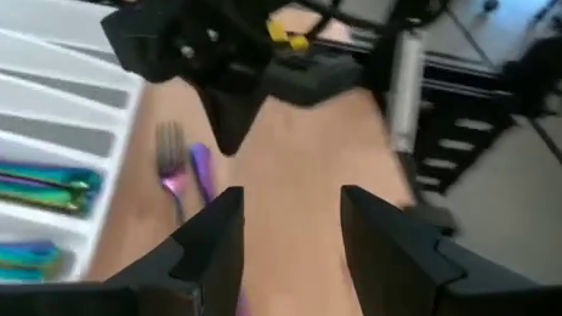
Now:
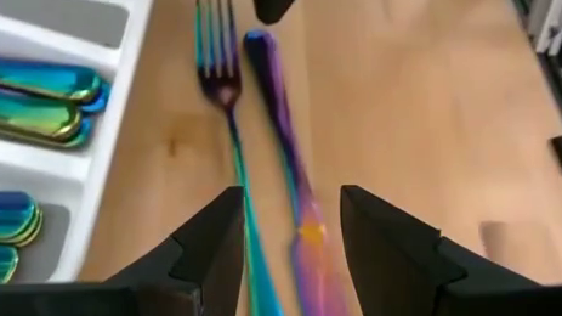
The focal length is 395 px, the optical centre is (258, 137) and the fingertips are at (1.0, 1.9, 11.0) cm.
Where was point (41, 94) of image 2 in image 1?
[59, 185]
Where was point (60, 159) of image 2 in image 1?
[70, 221]
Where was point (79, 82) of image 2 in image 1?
[83, 176]
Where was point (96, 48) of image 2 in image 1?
[94, 157]
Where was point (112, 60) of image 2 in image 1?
[104, 164]
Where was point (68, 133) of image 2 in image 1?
[75, 207]
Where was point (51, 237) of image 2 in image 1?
[64, 269]
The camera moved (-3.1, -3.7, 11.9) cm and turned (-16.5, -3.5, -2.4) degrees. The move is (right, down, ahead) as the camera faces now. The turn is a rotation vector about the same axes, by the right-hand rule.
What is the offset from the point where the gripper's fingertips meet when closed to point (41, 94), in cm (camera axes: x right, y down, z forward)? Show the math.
In image 1: (59, 185)
Lens distortion: small
Corrected for the turn = (59, 185) rotated by (16.5, 3.5, 2.4) degrees = (87, 63)
Parallax in x = 87 - 41 = 46 px
Pixels from centre = 87 - 258 = -171 px
Depth = (focal length · move right - pixels from centre · move ahead) / parallax = (395 · (-3.1) - (-171) · 11.9) / 46 = (-1224.5 - (-2034.9)) / 46 = 810.4 / 46 = 17.6 cm
Right of the camera = (x - centre x) · depth / focal length = (41 - 258) · 17.6 / 395 = -9.7 cm
Down from the camera = (y - centre y) · depth / focal length = (94 - 137) · 17.6 / 395 = -1.9 cm
From the fingertips = (right, down, depth) - fingertips = (-9.7, -1.9, 17.6) - (1.0, 1.9, 11.0) = (-10.7, -3.8, 6.6) cm
Would closing now pinch that exact spot? no
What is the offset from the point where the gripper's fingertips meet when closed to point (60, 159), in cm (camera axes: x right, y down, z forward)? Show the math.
In image 1: (70, 221)
Lens distortion: small
Corrected for the turn = (70, 221) rotated by (16.5, 3.5, 2.4) degrees = (101, 98)
Parallax in y = 98 - 159 = -61 px
Pixels from centre = 98 - 137 = -39 px
Depth = (focal length · move down - pixels from centre · move ahead) / parallax = (395 · (-3.7) - (-39) · 11.9) / (-61) = (-1461.5 - (-464.1)) / (-61) = -997.4 / (-61) = 16.4 cm
Right of the camera = (x - centre x) · depth / focal length = (60 - 258) · 16.4 / 395 = -8.2 cm
Down from the camera = (y - centre y) · depth / focal length = (159 - 137) · 16.4 / 395 = 0.9 cm
From the fingertips = (right, down, depth) - fingertips = (-8.2, 0.9, 16.4) - (1.0, 1.9, 11.0) = (-9.2, -1.0, 5.4) cm
Would closing now pinch that exact spot? no
